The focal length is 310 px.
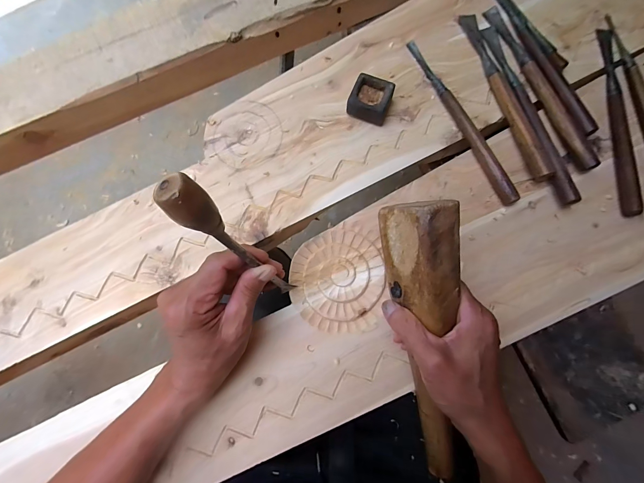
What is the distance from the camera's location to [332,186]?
1.231ft

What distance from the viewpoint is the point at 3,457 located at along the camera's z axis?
327 mm

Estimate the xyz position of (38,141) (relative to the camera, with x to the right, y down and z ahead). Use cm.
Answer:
(-39.9, -14.0, 43.3)

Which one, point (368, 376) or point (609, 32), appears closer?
point (368, 376)

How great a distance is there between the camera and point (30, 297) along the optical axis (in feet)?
1.188

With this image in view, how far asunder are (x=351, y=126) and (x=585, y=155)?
0.887 feet

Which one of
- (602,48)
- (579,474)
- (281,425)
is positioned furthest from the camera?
(579,474)

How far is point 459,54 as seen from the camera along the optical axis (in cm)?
40.8

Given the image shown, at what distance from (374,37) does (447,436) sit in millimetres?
489

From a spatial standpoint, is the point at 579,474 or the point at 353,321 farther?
the point at 579,474

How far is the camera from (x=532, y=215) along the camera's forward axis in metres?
0.357

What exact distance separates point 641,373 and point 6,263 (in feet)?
2.650

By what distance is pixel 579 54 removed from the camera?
15.86 inches

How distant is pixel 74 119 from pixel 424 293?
49.3 cm

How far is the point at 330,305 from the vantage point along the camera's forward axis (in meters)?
0.347

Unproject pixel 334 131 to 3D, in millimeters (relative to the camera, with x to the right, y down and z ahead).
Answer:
(16, -141, 392)

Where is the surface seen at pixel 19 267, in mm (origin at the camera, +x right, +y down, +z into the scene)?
(-364, 32, 370)

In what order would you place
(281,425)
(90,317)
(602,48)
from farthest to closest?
(602,48)
(90,317)
(281,425)

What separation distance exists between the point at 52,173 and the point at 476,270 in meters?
1.300

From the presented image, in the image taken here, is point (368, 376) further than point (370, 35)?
No

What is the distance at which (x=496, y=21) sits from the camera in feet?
1.366

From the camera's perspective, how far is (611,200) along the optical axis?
36.1 centimetres

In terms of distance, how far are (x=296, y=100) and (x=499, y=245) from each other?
31.0 centimetres
